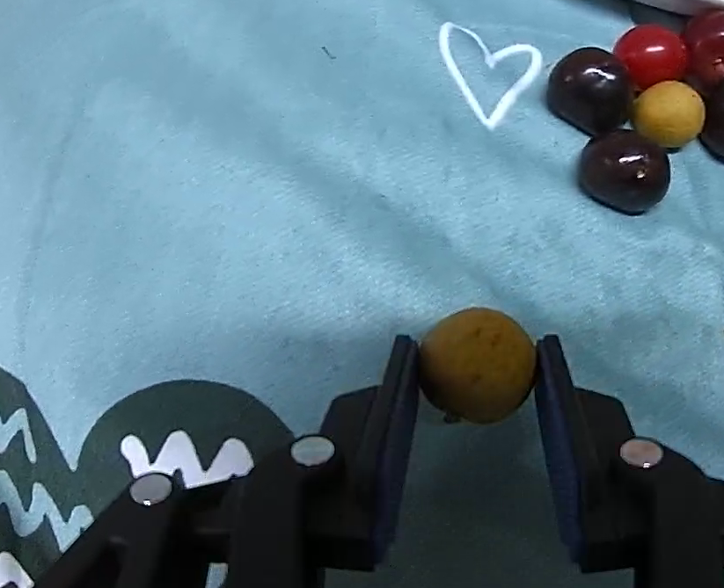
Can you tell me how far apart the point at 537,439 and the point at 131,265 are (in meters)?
0.131

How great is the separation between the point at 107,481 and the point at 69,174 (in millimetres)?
106

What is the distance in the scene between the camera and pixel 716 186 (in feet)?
0.547

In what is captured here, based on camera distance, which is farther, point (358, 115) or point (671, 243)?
point (358, 115)

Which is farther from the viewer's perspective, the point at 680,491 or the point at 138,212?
the point at 138,212

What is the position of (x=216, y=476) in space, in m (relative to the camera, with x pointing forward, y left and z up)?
(0.136, 0.040, -0.049)

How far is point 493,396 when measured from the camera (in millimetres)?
106

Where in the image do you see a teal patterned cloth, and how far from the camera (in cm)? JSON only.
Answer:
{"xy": [166, 93], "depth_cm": 18.5}

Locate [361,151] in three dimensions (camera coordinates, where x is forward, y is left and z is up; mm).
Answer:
(175, 1, 47)

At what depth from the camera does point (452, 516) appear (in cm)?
13.4

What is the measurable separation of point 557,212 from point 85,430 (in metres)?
0.163

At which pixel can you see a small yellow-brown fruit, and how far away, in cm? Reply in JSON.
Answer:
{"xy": [476, 376], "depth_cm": 10.6}

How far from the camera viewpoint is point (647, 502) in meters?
0.067

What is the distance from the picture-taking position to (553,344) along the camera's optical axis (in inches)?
4.40

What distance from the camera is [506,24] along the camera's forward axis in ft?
0.643

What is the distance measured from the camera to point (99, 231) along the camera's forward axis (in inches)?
6.55

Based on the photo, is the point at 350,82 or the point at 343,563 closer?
the point at 343,563

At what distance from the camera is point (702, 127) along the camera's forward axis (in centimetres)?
16.1

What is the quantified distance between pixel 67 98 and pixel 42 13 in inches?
2.61
